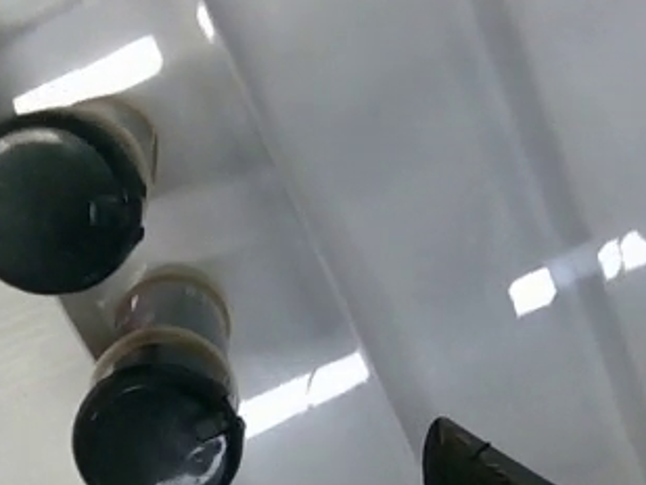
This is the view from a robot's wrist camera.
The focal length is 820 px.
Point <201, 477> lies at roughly 19 cm from the camera.
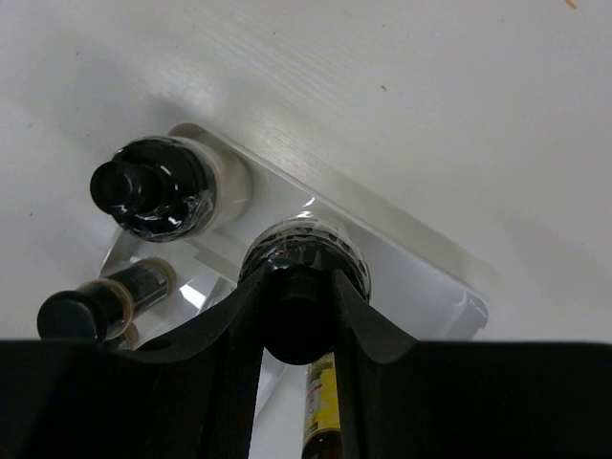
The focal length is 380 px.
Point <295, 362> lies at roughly 14 cm from the camera.
